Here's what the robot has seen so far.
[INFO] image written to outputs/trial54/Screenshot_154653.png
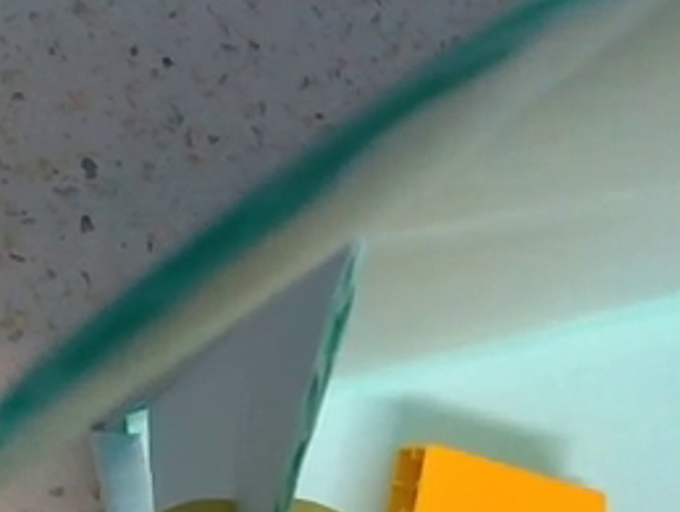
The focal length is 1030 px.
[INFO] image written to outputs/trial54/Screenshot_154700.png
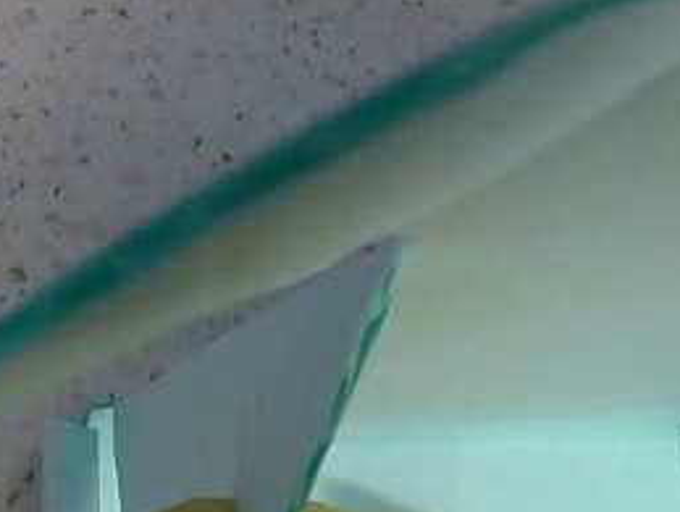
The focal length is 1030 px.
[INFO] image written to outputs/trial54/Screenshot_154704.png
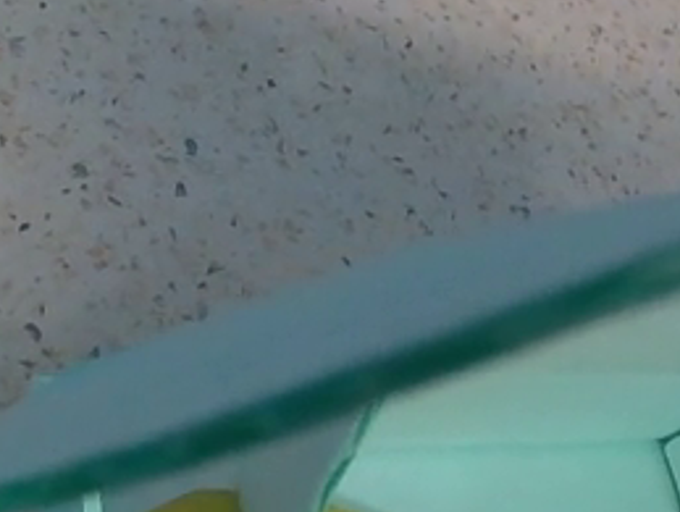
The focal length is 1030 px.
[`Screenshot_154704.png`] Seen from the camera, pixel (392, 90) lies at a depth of 26.1 cm.
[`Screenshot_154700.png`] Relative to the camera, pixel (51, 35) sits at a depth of 22.6 cm.
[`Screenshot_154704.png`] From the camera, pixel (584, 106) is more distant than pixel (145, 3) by 5.0 cm.
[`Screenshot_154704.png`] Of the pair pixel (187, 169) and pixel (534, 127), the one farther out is pixel (534, 127).
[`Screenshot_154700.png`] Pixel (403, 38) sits 26.6 cm from the camera.
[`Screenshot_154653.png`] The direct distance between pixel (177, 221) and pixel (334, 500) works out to 6.3 cm.
